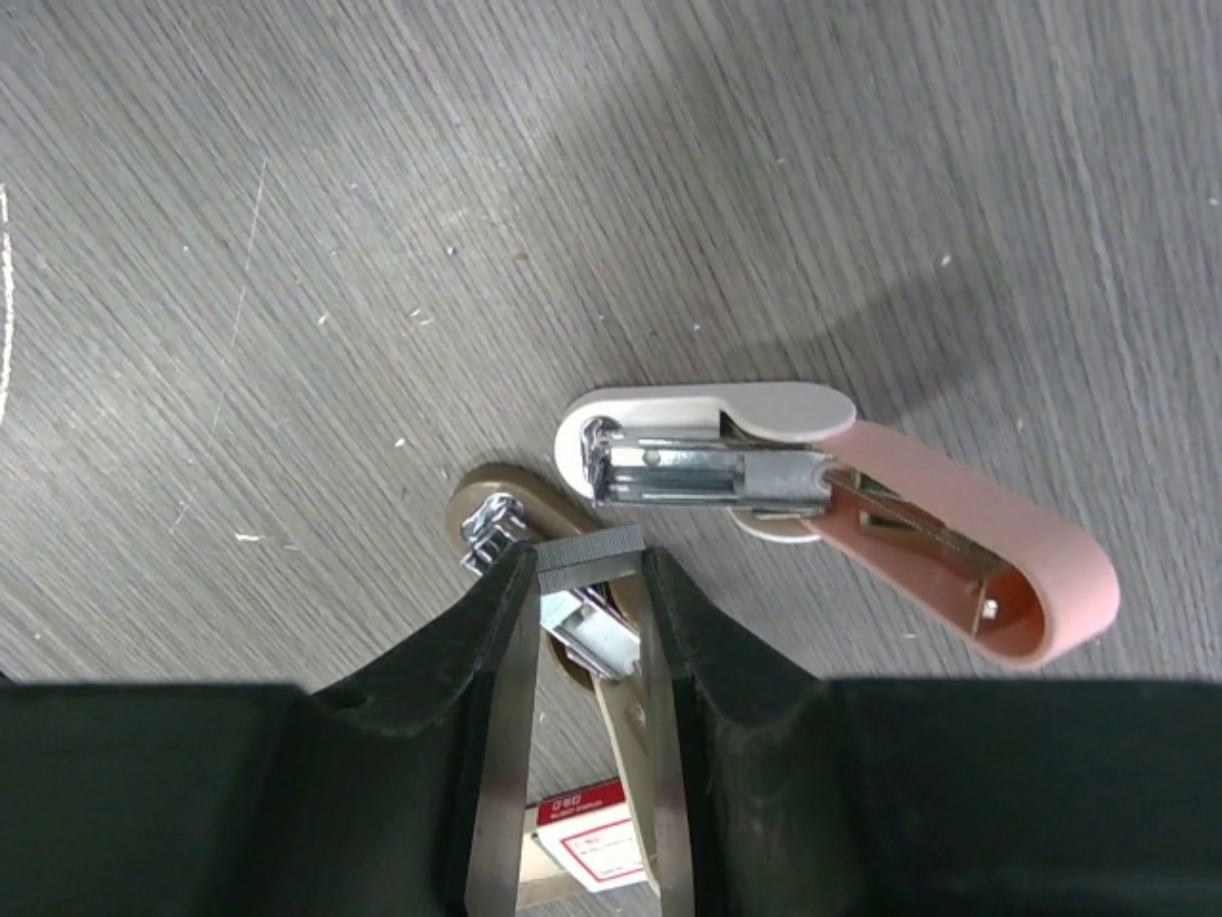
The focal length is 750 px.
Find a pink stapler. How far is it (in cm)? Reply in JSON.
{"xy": [778, 453], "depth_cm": 15.7}
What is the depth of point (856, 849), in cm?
3.3
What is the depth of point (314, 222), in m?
0.162
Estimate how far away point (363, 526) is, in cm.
20.2
